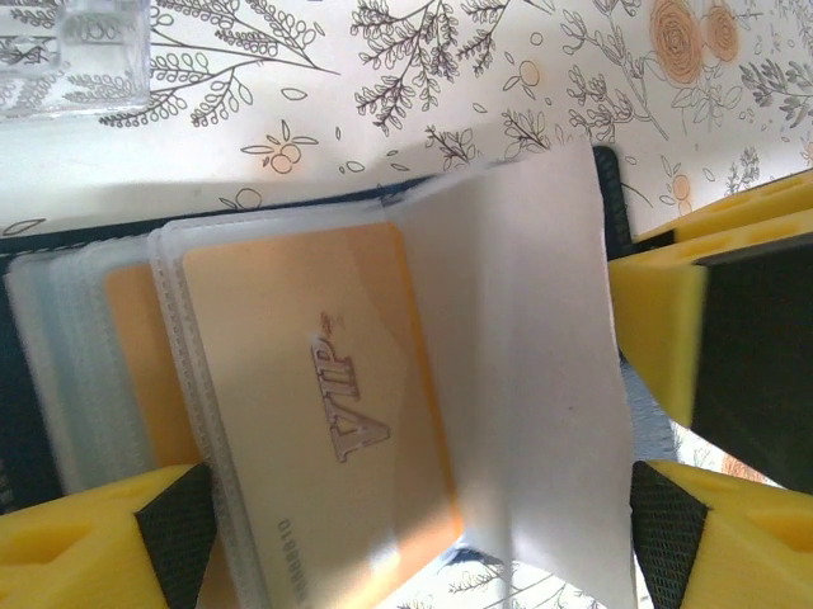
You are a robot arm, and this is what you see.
> Nudging the blank white leaf at pixel (532, 354) so it sits nearer the image's vertical centre line means moving it which way, right or left?
(1) right
(2) left
(2)
> Which way, right or left in the camera view, would the orange-gold plastic card at pixel (318, 419) need to slide to close the horizontal gap with the blank white leaf at pixel (532, 354)?
(1) right
(2) left
(1)
